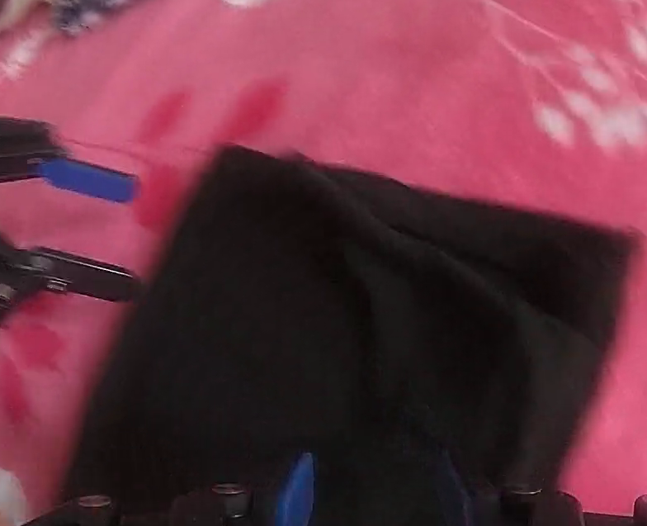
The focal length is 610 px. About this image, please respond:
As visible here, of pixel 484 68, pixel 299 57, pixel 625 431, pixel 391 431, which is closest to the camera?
pixel 625 431

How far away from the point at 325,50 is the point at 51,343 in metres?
0.252

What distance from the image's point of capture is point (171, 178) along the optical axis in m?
0.368

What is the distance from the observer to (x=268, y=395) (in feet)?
0.838

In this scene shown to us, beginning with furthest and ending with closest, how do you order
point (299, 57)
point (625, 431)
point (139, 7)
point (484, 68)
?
point (139, 7)
point (299, 57)
point (484, 68)
point (625, 431)

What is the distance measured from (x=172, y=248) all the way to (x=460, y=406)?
191 millimetres

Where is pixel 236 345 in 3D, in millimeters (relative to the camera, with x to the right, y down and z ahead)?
(-40, 37, 277)

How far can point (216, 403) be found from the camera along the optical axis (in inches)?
10.70

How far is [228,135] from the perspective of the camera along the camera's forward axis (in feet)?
1.162

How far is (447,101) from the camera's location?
0.271 meters

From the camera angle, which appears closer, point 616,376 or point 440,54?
point 616,376

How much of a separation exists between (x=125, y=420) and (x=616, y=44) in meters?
0.303

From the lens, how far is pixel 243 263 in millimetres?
293

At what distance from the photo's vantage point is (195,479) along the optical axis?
0.870 feet

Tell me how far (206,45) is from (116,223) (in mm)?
139

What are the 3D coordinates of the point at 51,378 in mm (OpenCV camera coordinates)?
(-178, 71, 366)

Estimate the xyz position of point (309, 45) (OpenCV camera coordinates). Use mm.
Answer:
(-10, -128, 346)

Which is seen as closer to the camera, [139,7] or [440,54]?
[440,54]

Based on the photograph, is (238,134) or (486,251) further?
(238,134)

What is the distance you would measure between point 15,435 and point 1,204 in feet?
0.718

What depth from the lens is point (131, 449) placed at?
301 millimetres

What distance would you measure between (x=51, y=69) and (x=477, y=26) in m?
0.431

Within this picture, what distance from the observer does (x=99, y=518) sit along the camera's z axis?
0.264ft
